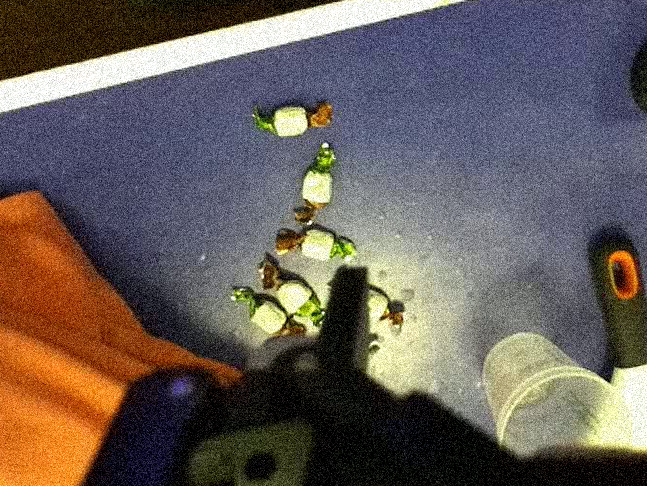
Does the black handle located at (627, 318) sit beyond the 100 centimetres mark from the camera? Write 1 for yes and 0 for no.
0

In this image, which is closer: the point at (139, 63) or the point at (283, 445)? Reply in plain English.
Pretty sure it's the point at (283, 445).

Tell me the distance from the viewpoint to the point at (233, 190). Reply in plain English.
I'd say 52.3 centimetres.

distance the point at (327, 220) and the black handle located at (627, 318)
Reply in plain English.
That's roughly 24.9 centimetres.

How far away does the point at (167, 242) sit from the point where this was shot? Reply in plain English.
About 53.1 centimetres from the camera.

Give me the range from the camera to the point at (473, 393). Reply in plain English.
Around 56.7 centimetres.

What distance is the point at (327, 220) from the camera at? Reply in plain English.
Its depth is about 53.1 centimetres.

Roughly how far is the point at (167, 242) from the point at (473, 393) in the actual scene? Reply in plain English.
About 26.7 centimetres, straight-line.

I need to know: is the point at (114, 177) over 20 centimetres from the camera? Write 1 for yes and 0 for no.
1

